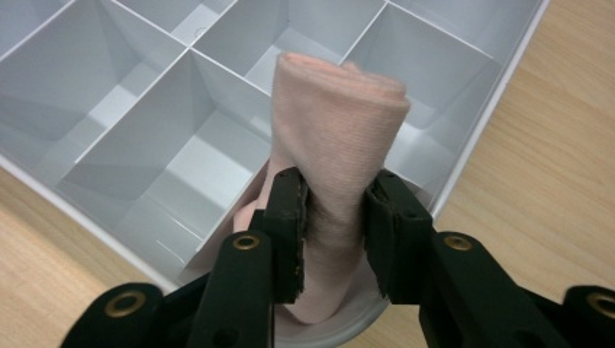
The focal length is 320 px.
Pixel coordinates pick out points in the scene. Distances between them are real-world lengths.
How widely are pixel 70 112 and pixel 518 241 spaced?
26.9cm

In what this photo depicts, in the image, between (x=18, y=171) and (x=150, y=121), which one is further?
(x=150, y=121)

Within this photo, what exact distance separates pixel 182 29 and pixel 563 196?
0.879 feet

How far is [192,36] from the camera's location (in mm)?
210

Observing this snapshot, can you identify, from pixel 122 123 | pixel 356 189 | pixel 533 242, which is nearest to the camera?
pixel 356 189

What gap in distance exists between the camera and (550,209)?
0.620 ft

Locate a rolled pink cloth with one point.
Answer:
(334, 131)

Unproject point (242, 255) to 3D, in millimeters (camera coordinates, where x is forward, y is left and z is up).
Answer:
(62, 12, -16)

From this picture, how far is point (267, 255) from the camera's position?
0.062 meters

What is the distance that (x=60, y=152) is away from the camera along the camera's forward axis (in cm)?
18.0

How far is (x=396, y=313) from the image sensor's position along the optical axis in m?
0.165

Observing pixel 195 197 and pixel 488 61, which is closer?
pixel 488 61

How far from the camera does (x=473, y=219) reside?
18.4cm

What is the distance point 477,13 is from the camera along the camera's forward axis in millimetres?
204

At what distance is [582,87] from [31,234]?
359 millimetres

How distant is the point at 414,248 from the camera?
70mm

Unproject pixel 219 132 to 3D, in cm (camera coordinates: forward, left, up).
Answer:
(19.0, 5.2, 2.5)

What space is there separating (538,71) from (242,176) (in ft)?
0.720
